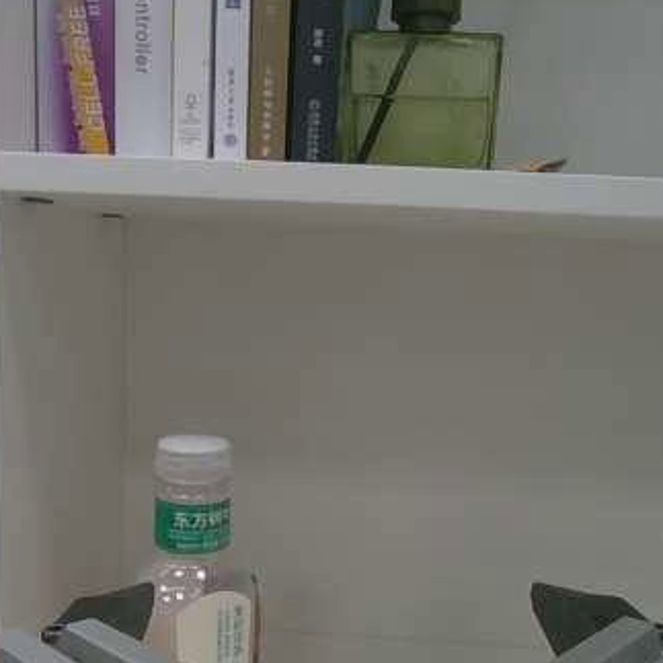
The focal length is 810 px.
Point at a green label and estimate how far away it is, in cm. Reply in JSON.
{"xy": [191, 530], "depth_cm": 42.1}
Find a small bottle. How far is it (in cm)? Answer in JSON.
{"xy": [438, 120], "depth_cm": 46.9}
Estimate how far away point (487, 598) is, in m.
0.65
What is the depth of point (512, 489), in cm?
63.3
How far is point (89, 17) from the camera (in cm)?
41.8
